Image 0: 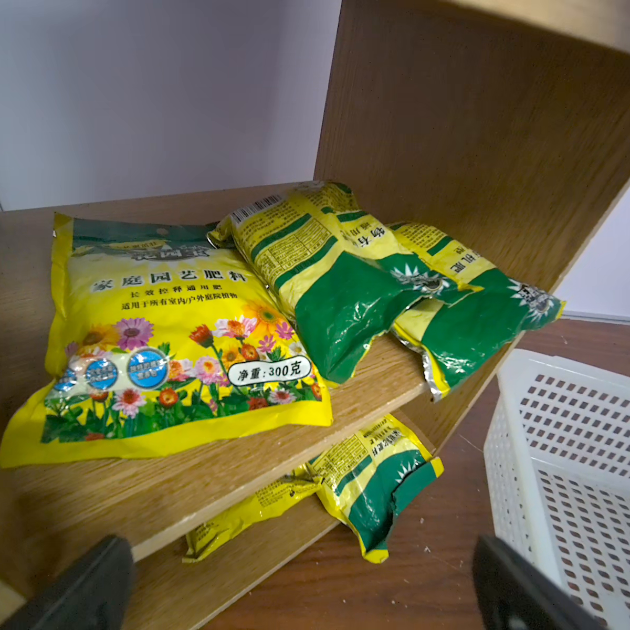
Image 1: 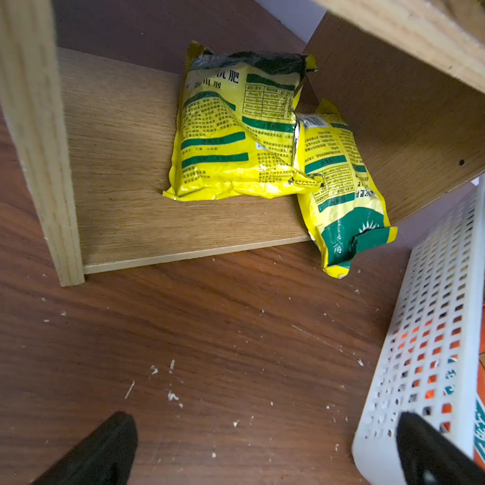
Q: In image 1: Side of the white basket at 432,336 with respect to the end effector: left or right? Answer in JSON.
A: {"value": "right"}
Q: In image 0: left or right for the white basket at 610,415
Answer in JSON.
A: {"value": "right"}
